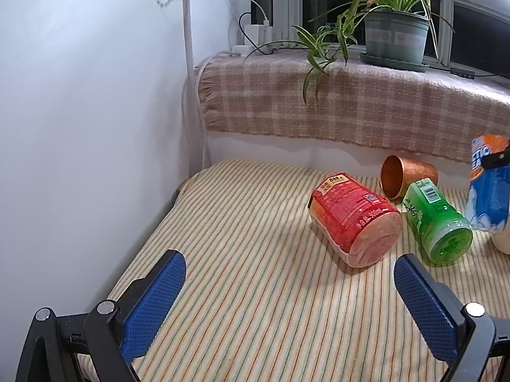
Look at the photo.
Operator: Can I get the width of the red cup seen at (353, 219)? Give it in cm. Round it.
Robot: 8
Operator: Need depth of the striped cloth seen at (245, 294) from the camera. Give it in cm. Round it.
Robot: 26
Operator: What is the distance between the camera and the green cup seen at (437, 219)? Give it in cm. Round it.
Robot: 28
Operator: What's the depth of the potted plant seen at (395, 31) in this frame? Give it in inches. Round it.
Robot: 16
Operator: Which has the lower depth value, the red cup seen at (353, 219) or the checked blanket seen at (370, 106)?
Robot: red cup
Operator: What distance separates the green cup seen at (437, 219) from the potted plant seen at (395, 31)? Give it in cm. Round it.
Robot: 36
